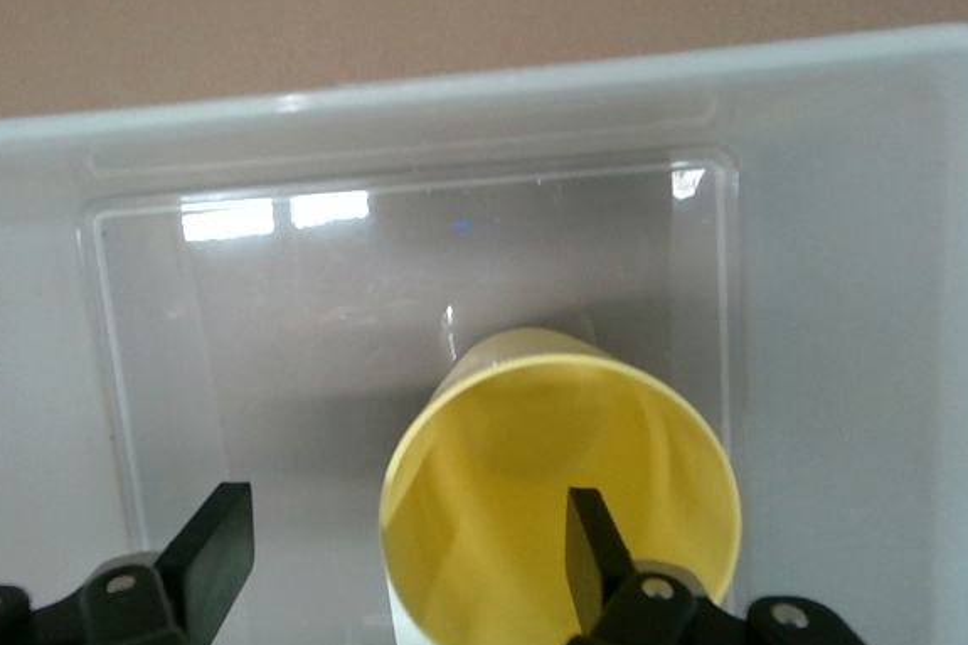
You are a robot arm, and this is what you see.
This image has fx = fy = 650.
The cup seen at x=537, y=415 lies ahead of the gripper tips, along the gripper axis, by 6 centimeters.
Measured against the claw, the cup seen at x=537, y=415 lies right.
